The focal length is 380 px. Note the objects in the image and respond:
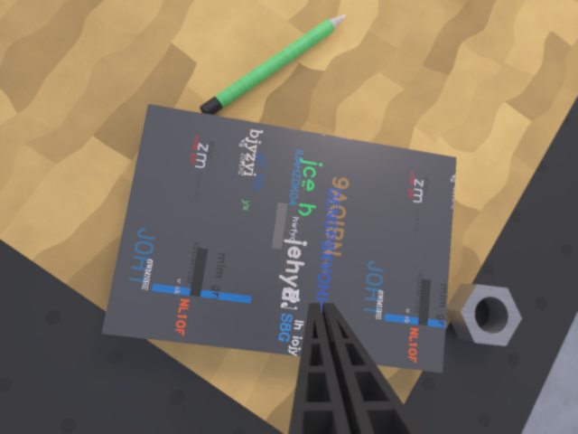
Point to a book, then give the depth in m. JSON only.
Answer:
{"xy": [283, 239], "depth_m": 0.242}

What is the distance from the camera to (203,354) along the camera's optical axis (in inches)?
9.98

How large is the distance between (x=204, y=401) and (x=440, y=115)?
10.58 inches

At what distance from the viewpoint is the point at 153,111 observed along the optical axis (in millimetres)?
244

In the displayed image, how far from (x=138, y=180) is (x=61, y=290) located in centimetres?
9.0

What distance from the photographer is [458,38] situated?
310 mm

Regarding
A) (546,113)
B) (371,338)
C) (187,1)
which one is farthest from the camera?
(546,113)

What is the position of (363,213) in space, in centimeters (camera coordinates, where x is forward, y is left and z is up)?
(25.1, -4.9, 0.2)

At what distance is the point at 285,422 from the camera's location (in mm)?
254

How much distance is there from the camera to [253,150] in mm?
248

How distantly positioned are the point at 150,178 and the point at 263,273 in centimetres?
9.1

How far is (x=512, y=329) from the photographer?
0.260 meters

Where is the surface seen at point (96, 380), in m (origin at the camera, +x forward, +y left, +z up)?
(0.244, 0.123, -0.104)

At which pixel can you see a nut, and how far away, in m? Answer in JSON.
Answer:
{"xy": [498, 316], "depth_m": 0.271}

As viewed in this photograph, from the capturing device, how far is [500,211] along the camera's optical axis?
29.3 cm

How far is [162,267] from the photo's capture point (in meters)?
0.231

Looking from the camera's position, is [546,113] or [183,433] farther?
[546,113]

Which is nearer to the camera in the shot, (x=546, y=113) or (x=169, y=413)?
(x=169, y=413)

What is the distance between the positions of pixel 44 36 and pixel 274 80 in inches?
6.47

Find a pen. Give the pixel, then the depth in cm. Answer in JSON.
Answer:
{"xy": [270, 66], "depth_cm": 27.7}
